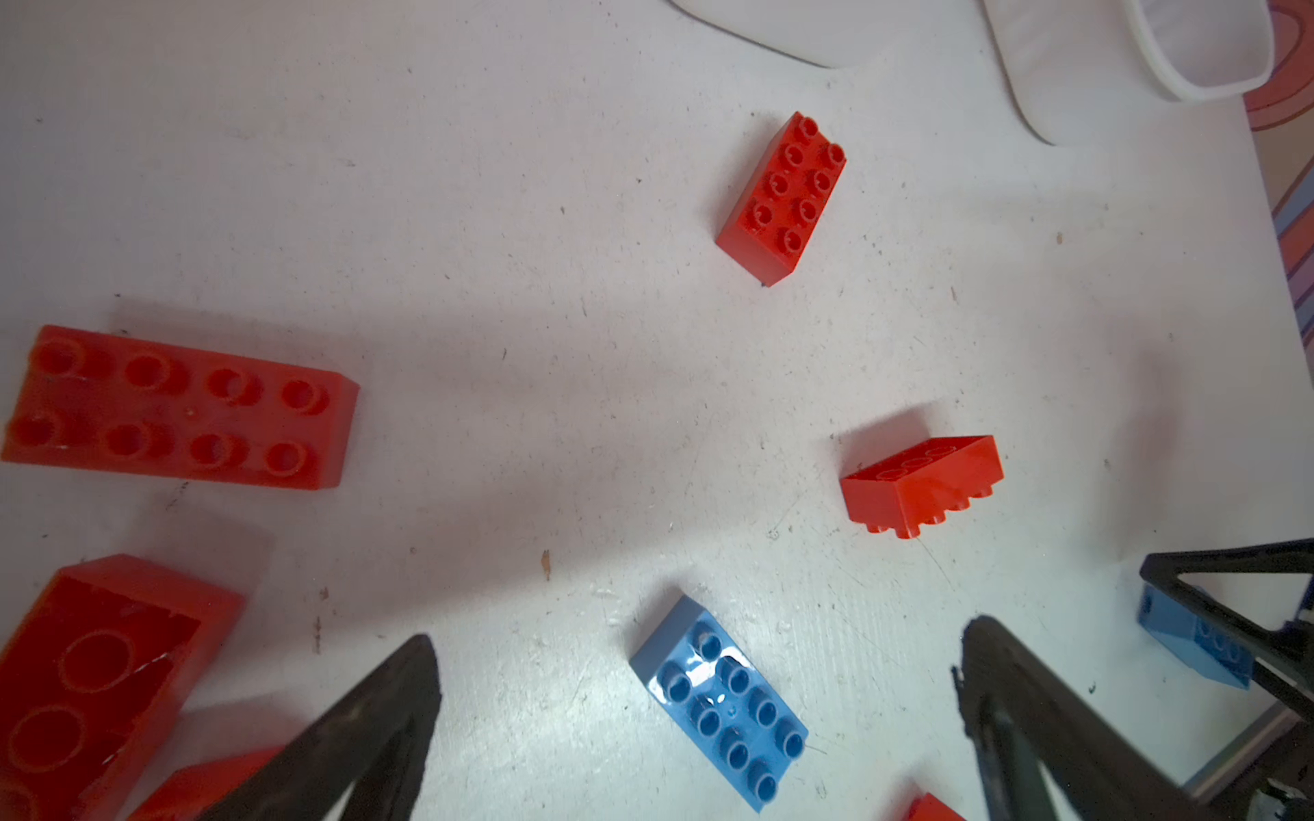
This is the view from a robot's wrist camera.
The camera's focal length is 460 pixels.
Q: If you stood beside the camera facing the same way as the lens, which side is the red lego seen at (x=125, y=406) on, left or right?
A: left
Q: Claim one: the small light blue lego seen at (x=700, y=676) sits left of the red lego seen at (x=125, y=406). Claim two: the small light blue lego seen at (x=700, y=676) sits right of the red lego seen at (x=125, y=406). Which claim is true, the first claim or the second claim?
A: the second claim
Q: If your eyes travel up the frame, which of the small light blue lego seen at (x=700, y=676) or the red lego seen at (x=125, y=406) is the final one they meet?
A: the red lego
